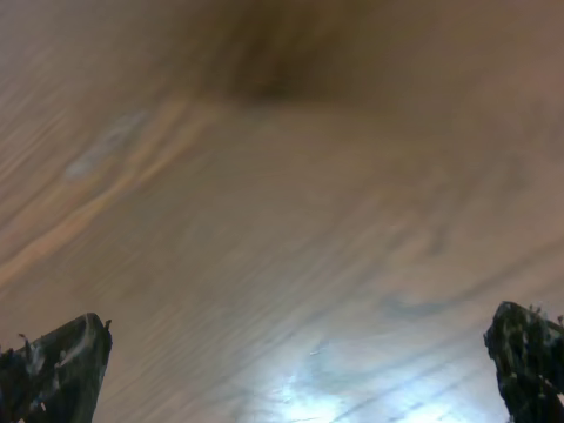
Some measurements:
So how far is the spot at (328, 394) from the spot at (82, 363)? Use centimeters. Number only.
23.6
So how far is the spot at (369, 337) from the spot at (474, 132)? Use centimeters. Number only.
16.9
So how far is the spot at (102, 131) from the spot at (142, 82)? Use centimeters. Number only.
5.1
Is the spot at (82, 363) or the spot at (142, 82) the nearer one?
spot at (82, 363)
